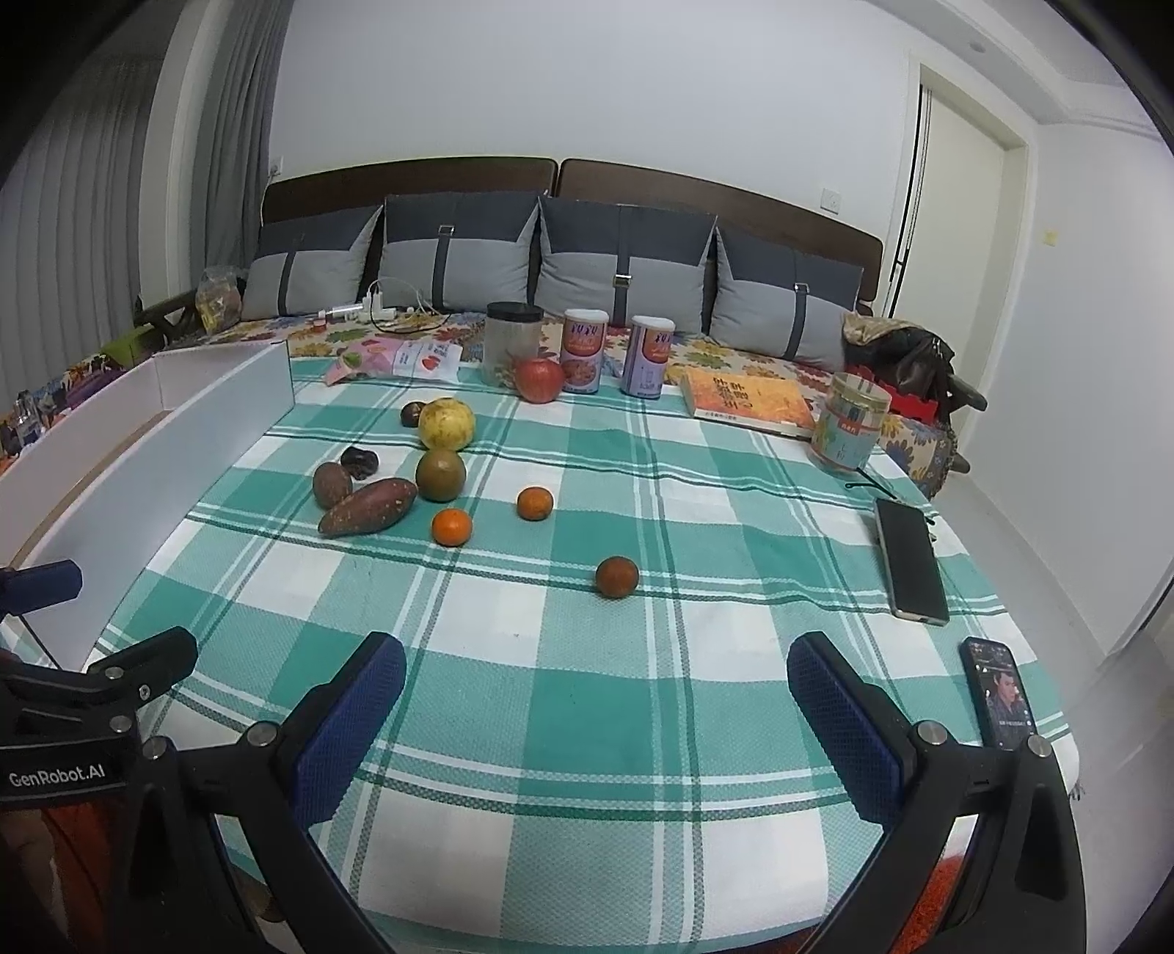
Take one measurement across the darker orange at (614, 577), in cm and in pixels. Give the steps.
True span ≈ 3.3 cm
Endpoints: (594, 577), (639, 577)
Span in the image = 639 - 594 = 45 px
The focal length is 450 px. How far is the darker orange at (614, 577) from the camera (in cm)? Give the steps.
Distance from the camera = focal length * true span / span in the image = 450 * 3.3 / 45 = 33.0 cm
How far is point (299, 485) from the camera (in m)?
0.39
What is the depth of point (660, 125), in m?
1.20
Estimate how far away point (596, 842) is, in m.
0.19
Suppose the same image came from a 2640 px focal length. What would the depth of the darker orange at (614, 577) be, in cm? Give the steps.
Distance from the camera = focal length * true span / span in the image = 2640 * 3.3 / 45 = 193.6 cm
